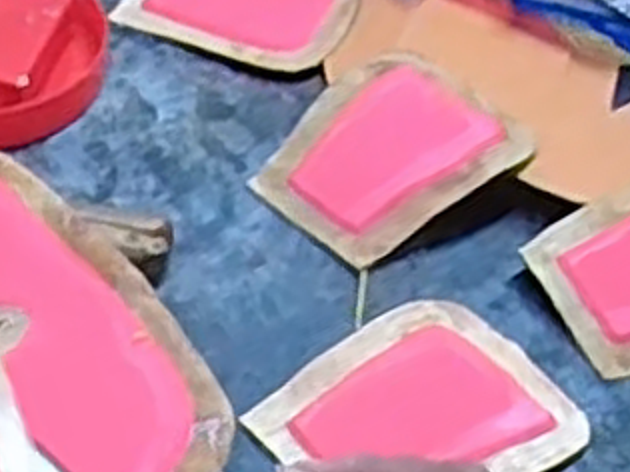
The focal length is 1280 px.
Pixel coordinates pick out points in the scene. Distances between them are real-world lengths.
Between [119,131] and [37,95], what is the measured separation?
38 mm

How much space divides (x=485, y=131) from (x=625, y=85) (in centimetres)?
9.6

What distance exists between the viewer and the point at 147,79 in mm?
567

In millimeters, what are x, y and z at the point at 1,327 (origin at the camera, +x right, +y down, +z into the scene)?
(-104, 30, 418)

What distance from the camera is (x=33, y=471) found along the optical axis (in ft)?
1.207

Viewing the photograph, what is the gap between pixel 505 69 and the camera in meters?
0.583

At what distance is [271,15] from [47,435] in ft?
0.901

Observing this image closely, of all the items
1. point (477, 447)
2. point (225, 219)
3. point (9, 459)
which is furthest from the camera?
point (225, 219)

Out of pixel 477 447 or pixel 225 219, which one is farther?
pixel 225 219

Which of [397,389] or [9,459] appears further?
[397,389]

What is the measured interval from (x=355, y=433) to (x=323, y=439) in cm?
1.1

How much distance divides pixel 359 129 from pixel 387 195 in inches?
1.43

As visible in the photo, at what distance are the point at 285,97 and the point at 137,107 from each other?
0.065 m

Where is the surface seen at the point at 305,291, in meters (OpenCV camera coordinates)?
(-0.004, 0.021, 0.482)

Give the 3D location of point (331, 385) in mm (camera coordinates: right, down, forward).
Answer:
(5, 52, 445)

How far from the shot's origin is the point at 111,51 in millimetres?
577

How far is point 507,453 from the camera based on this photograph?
43.3cm

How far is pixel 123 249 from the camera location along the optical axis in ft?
1.494

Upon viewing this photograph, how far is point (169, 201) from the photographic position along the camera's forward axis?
51.0 cm

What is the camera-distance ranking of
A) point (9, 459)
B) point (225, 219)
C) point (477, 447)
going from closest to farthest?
point (9, 459) < point (477, 447) < point (225, 219)

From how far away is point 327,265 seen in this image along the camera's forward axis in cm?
49.2

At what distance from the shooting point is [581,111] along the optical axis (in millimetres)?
571
